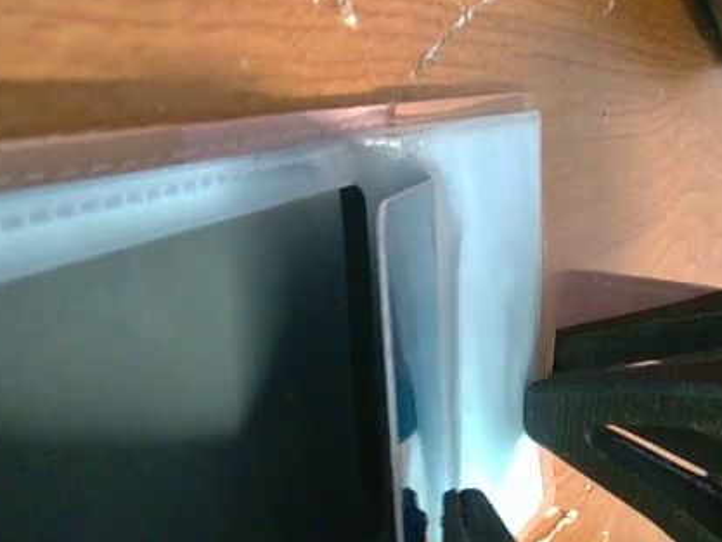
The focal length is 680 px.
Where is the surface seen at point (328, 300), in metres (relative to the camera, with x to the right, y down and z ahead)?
(-0.005, 0.004, 0.097)

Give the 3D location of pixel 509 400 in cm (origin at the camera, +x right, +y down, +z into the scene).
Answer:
(3.3, 2.8, 14.6)

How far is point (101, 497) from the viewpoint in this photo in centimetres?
7.1

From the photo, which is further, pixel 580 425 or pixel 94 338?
pixel 580 425

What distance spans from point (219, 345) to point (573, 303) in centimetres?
11.3

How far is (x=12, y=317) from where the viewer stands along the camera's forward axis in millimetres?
63

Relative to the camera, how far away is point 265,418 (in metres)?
0.089

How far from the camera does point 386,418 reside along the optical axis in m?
0.104

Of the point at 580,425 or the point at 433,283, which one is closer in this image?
the point at 433,283

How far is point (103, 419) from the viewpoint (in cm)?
7.1

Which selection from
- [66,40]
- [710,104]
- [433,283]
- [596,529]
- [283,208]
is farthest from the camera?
[710,104]

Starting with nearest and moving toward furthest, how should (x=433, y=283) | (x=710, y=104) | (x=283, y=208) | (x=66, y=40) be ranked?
1. (x=66, y=40)
2. (x=283, y=208)
3. (x=433, y=283)
4. (x=710, y=104)

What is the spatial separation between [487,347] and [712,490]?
0.060m

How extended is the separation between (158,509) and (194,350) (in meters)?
0.018

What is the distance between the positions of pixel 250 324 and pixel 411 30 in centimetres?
5.9

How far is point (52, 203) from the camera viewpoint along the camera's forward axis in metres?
0.065

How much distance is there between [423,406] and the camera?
0.115 metres

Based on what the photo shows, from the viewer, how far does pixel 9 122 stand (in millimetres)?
64

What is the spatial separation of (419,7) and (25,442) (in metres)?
0.089

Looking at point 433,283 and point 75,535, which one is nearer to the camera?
point 75,535

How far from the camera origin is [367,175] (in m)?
0.102

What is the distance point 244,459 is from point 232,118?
43mm

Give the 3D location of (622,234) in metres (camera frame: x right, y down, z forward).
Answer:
(0.086, -0.012, 0.217)
